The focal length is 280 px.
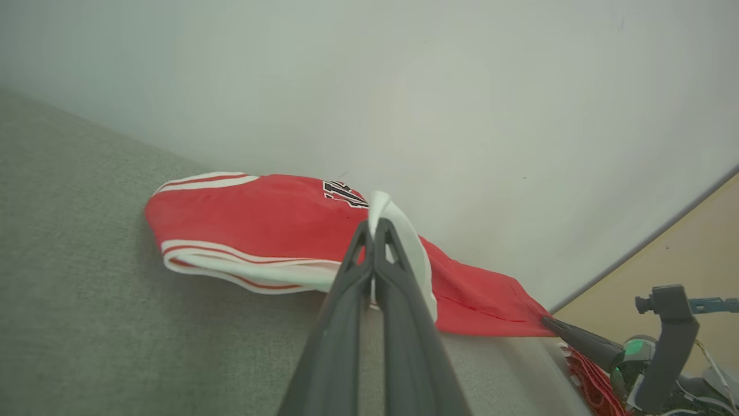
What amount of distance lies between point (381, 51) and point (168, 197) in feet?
1.102

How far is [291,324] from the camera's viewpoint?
0.619ft

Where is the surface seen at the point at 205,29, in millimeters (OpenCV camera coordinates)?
(-189, -220, 313)

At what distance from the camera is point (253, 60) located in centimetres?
34.8

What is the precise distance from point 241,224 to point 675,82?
0.953m

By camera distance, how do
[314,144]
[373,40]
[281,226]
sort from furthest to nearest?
1. [314,144]
2. [373,40]
3. [281,226]

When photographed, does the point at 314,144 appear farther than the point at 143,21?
Yes

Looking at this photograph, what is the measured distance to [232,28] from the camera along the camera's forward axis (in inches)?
12.66

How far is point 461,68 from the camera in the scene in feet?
1.436

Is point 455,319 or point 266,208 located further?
point 455,319

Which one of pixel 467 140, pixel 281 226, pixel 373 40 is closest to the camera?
pixel 281 226

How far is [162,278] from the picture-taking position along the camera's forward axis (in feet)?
0.509

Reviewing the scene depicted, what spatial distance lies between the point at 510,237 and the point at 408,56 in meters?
0.579

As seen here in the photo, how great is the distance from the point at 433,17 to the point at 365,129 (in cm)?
18.0

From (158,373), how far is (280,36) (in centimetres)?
37.0

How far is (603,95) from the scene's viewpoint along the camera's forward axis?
0.560 meters

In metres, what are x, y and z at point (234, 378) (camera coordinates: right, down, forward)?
(-0.069, 0.082, 0.140)

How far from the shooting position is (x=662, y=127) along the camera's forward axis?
689 millimetres

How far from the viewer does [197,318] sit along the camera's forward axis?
15.1 centimetres

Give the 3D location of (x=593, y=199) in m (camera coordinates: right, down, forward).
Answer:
(0.646, -0.060, 0.790)

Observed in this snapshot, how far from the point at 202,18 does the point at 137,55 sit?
8.7cm

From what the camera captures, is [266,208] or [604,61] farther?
[604,61]

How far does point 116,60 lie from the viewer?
0.303 meters
